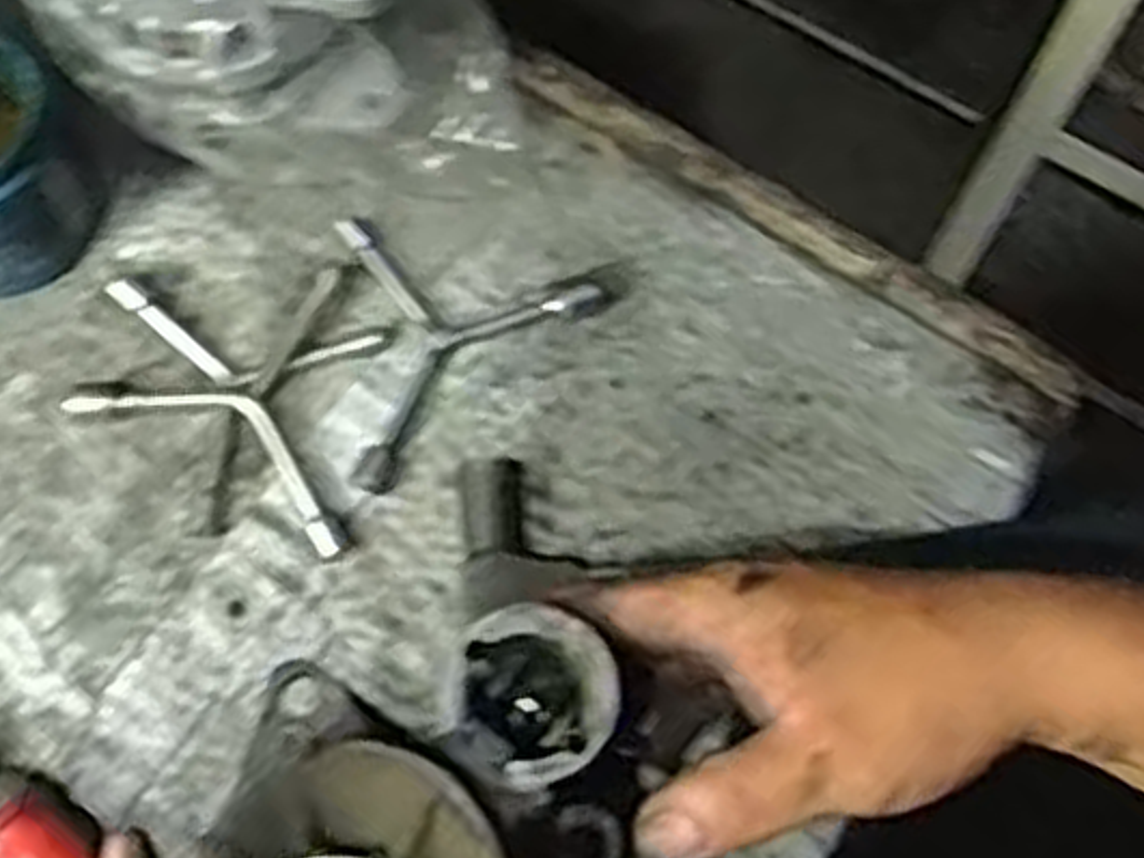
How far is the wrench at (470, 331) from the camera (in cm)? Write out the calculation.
Opposite edges: (363, 269), (626, 269)
Real size parallel to the image plane ≈ 11.9 cm
Size in pixels = 626 - 363 = 263 px
Focal length ≈ 1530 px
Depth = focal length × real size / size in pixels = 1530 × 11.9 / 263 = 69.2 cm
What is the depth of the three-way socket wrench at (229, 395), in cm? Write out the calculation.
Opposite edges: (112, 279), (349, 549)
Real size parallel to the image plane ≈ 16.0 cm
Size in pixels = √((349 - 112)² + (549 - 279)²) = 359 px
Depth = focal length × real size / size in pixels = 1530 × 16.0 / 359 = 68.2 cm
